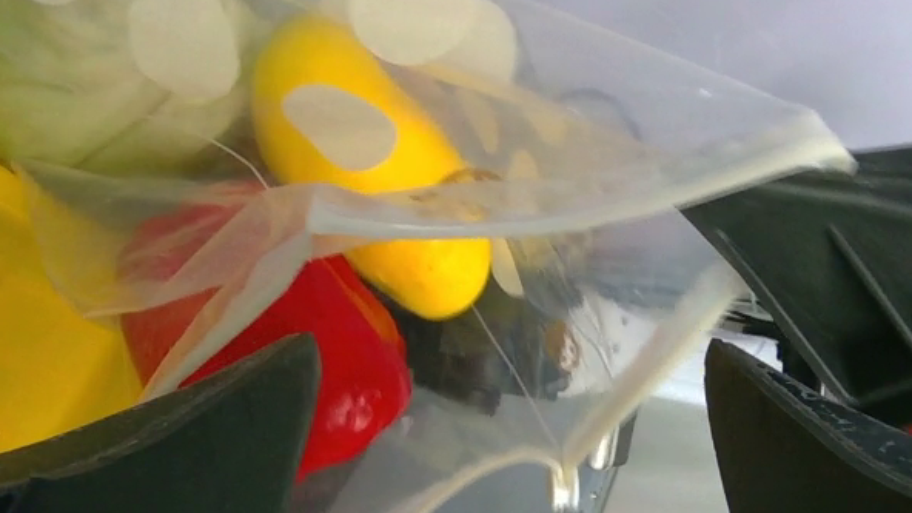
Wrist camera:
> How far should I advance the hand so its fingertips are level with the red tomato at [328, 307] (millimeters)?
31
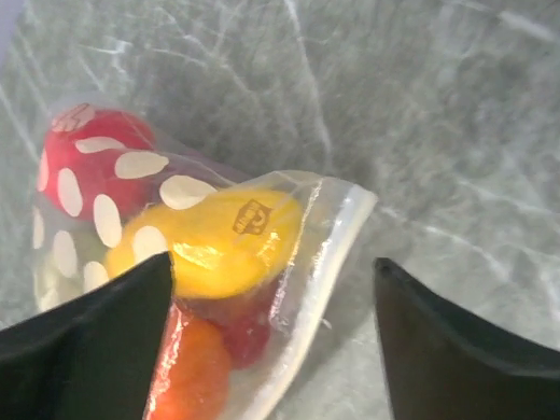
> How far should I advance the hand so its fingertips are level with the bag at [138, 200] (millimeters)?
73
